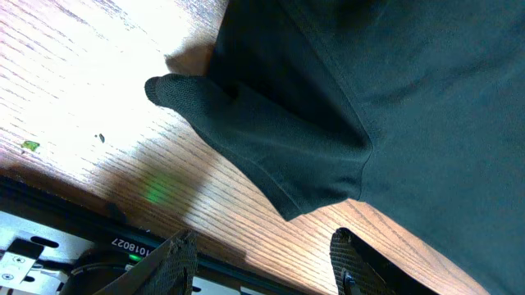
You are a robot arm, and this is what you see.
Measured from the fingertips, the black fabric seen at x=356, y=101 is 13 centimetres away.
